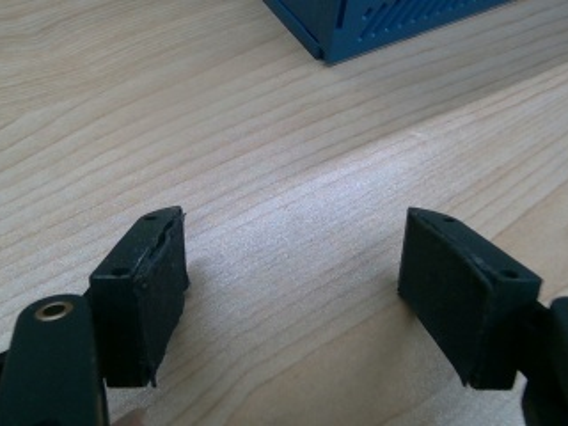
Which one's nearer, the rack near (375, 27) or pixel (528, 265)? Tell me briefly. Checking the rack near (375, 27) against pixel (528, 265), the one with less depth is pixel (528, 265).
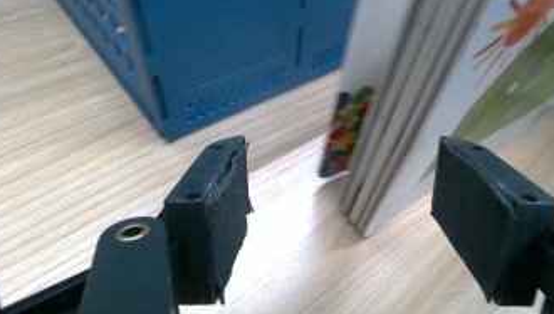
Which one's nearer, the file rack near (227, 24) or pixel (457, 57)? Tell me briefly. Checking the file rack near (227, 24) against pixel (457, 57), the one with less depth is pixel (457, 57).
